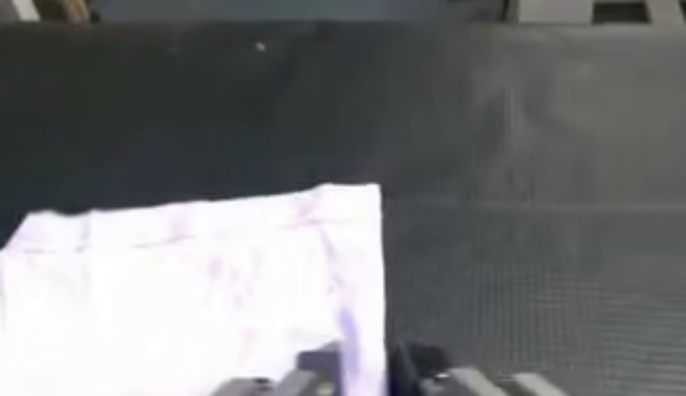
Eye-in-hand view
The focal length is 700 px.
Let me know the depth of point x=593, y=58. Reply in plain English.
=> Measured from the camera, point x=593, y=58 is 12.6 inches away.
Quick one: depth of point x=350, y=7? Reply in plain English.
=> The distance between the camera and point x=350, y=7 comes out to 70.7 inches.
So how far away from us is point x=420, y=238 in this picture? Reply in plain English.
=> The distance between the camera and point x=420, y=238 comes out to 10.3 inches.
